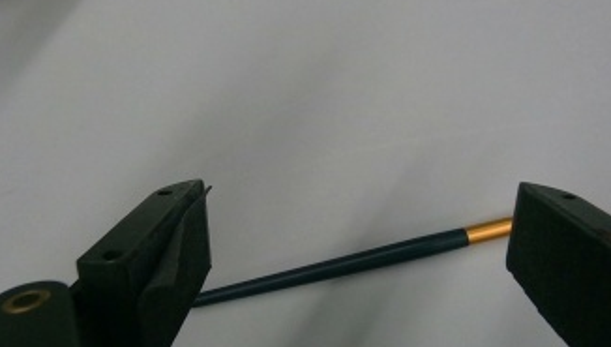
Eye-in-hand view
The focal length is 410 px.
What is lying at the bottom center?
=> A thin dark stick, possibly a chopstick
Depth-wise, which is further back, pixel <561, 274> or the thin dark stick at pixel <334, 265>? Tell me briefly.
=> Looks like the thin dark stick at pixel <334, 265>.
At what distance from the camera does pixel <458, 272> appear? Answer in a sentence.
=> The depth is 15.4 centimeters.
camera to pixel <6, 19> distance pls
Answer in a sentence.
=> It's 19.1 centimeters away.
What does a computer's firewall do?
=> Filters network traffic
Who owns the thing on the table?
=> Can't tell from the photo
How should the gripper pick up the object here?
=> Close the jaws gently around its middle, across its narrow width, and lift it slowly.
